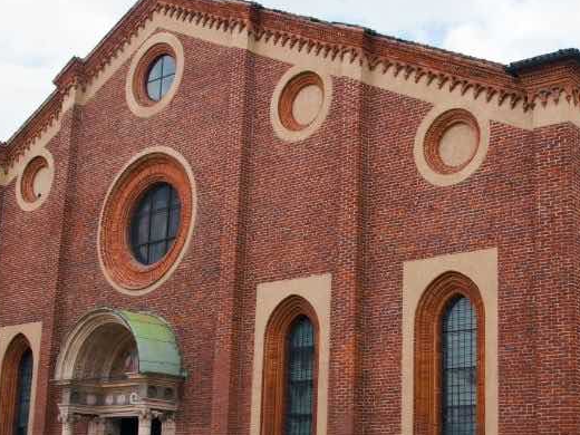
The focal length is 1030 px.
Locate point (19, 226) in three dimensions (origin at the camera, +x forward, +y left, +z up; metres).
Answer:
(30.33, 7.64, -0.30)

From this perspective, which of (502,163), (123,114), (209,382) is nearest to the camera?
(502,163)

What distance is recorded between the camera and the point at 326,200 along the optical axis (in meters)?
22.4

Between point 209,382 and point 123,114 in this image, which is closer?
point 209,382

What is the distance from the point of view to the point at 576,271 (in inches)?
720

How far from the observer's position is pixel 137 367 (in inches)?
956

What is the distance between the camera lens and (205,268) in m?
24.5

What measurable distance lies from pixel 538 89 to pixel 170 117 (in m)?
10.6

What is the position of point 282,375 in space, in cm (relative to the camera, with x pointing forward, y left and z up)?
(2268, 16, -347)

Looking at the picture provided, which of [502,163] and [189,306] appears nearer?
[502,163]

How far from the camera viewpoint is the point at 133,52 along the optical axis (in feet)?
93.6

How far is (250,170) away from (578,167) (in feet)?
27.1

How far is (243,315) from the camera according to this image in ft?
76.5

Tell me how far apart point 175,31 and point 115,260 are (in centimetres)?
610

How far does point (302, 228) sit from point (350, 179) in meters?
1.76

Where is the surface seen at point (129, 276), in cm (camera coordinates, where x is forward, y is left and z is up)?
(2681, 405, -151)

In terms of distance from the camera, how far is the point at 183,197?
25.9 metres

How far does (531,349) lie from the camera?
1841 cm

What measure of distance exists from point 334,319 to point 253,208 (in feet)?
13.0

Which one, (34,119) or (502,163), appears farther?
(34,119)

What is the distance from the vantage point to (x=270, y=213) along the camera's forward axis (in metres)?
23.6

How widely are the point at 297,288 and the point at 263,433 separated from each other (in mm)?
3224

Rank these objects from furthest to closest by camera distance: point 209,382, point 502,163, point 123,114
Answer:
point 123,114
point 209,382
point 502,163
